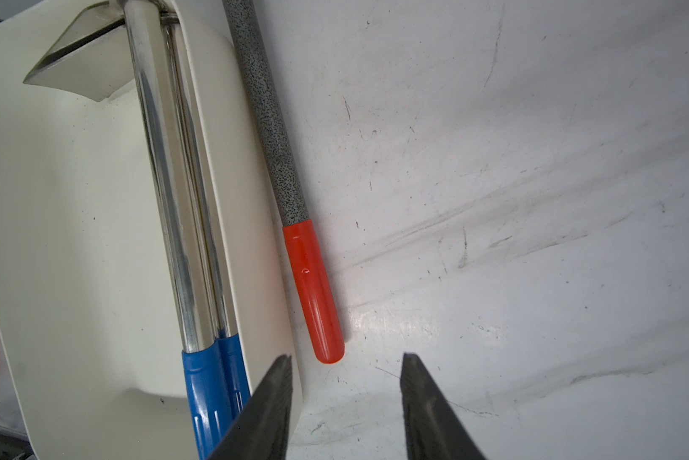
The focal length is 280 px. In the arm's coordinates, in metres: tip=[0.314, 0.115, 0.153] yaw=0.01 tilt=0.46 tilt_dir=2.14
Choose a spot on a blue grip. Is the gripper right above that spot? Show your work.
Blue grip: at (205, 375)
Going straight down, the gripper lands at: (393, 262)
Gap right in the picture ≈ -0.130 m
Gap up in the picture ≈ -0.071 m
Picture right, in the arm's axes = (cos(yaw), sin(yaw)) = (cos(0.01), sin(0.01)) = (1.000, 0.010)
Picture up, in the arm's axes = (-sin(yaw), cos(yaw)) = (-0.010, 1.000)
Move = gap right × picture right + gap up × picture up = -0.130 × (1.000, 0.010) + (-0.071) × (-0.010, 1.000) = (-0.129, -0.072) m
Target = tip + move = (0.314, 0.115) + (-0.129, -0.072) = (0.185, 0.043) m
Length of the move = √((-0.129)² + (-0.072)²) = 0.148 m
Lined up (within 0.02 m)? 0.148 ≥ 0.02, so no
